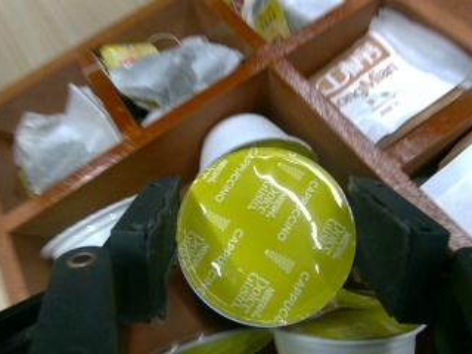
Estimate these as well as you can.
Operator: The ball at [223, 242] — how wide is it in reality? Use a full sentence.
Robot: I can't find the ball in this picture.
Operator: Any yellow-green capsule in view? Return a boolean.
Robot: true
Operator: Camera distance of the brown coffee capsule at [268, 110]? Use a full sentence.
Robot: I can't answer that: there isn't a brown coffee capsule in the photo.
